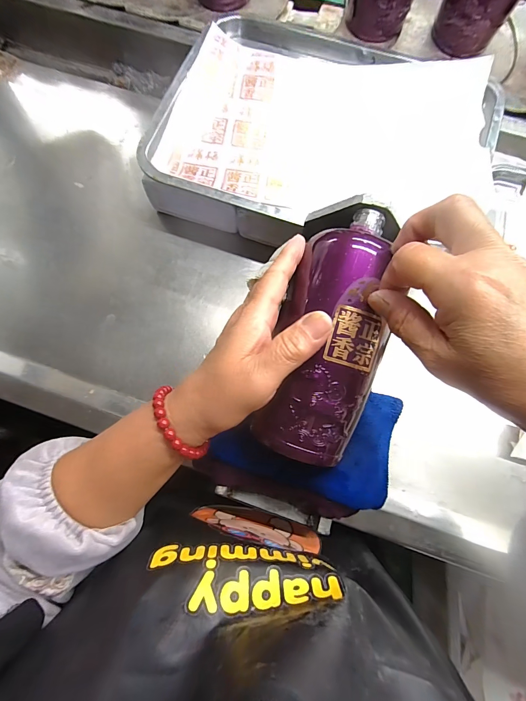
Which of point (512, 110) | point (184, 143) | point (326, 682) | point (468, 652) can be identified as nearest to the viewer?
point (326, 682)

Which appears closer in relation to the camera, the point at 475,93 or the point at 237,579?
the point at 237,579

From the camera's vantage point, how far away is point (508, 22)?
1.413ft

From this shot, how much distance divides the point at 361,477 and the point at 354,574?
0.261 feet

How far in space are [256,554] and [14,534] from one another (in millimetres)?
153

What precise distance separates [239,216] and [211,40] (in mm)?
223

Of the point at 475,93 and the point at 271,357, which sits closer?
the point at 271,357

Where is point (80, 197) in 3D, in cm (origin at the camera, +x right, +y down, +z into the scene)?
(-31.6, -26.5, 56.9)

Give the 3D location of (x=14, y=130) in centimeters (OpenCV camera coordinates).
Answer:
(-35.3, -31.3, 46.7)

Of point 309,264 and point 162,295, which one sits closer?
point 309,264

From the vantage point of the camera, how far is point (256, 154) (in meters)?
0.36

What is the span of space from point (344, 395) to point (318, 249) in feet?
0.35

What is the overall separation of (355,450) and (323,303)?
126 millimetres

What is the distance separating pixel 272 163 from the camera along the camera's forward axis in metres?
0.36

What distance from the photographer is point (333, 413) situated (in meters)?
0.22

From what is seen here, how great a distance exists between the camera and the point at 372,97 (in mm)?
380

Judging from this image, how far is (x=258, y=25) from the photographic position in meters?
0.39

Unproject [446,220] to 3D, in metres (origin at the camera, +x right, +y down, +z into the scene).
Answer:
(0.100, -0.071, 0.179)

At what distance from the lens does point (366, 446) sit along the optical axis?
0.28 meters

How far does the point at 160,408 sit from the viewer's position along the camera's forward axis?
21.6cm

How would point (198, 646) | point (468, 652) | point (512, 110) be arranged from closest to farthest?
1. point (198, 646)
2. point (512, 110)
3. point (468, 652)

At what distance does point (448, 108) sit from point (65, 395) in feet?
1.70

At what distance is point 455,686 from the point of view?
0.601 feet
